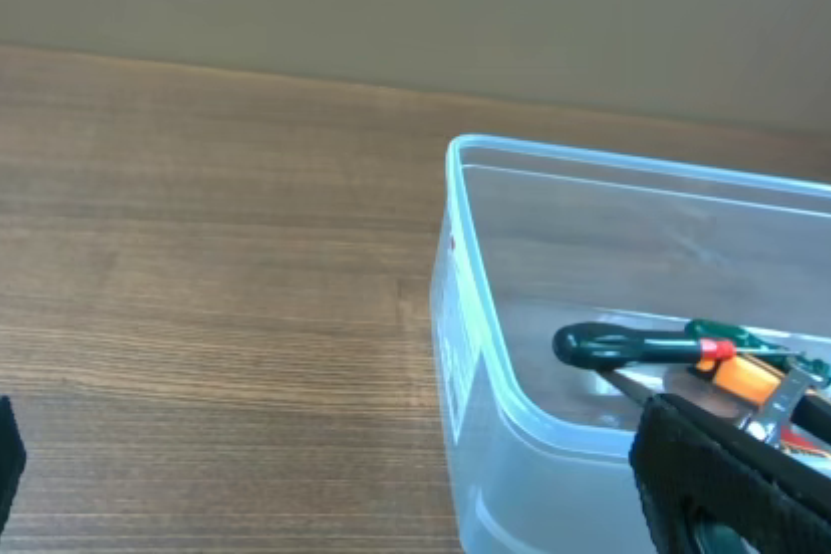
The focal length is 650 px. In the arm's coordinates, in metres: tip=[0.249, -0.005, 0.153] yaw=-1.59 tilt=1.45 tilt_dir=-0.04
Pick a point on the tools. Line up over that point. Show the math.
Tools: at (693, 358)
Going straight down, the gripper lands: below the image
Gap right in the image ≈ 0.204 m
Gap up in the image ≈ 0.167 m
Image right, in the arm's axes = (cos(yaw), sin(yaw)) = (cos(-1.59), sin(-1.59)) = (-0.019, -1.000)
Image up, in the arm's axes = (-sin(yaw), cos(yaw)) = (1.000, -0.019)
Move = gap right × image right + gap up × image up = 0.204 × (-0.019, -1.000) + 0.167 × (1.000, -0.019) = (0.163, -0.207) m
New position = tip + move = (0.249, -0.005) + (0.163, -0.207) = (0.412, -0.212) m
Length of the move = √(0.163² + (-0.207)²) = 0.263 m
Lined up to begin with (within 0.02 m)? 0.263 ≥ 0.02, so no
